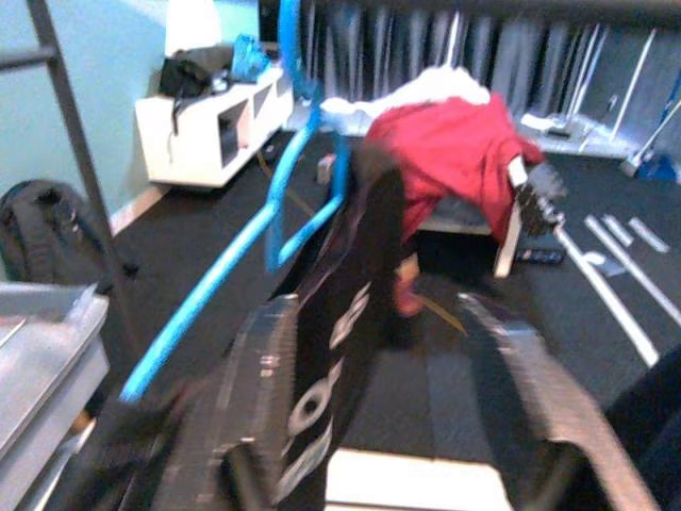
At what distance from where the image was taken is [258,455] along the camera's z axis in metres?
0.068

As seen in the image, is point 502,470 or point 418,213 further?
point 418,213

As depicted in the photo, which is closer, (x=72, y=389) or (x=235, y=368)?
(x=235, y=368)

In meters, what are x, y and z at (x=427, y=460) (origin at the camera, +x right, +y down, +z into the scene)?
(0.191, 0.461, 0.947)

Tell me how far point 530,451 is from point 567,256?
1781 mm

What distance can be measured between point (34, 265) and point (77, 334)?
1.719 feet

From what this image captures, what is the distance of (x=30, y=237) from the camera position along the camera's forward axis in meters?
1.180

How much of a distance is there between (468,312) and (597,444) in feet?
0.123

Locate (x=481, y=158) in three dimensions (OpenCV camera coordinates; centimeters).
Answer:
(42.5, -28.0, 129.5)

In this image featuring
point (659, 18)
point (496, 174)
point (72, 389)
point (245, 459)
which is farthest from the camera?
point (496, 174)

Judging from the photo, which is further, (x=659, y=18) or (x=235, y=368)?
(x=659, y=18)

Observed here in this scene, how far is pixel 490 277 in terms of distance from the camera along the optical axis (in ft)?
4.981

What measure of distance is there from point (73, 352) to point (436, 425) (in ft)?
2.589

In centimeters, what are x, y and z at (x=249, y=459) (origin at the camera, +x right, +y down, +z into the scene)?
(-1.4, 3.3, 6.7)

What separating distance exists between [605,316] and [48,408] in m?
1.478

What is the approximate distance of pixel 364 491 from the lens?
0.889 meters

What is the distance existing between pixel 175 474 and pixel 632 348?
1.477 m

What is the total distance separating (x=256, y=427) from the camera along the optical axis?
70 millimetres

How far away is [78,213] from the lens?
4.186 ft

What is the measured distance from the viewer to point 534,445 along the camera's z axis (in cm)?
6.9

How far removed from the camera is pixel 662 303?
1413mm

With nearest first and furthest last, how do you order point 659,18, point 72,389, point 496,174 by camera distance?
1. point 659,18
2. point 72,389
3. point 496,174

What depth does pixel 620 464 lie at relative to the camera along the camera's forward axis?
0.205ft
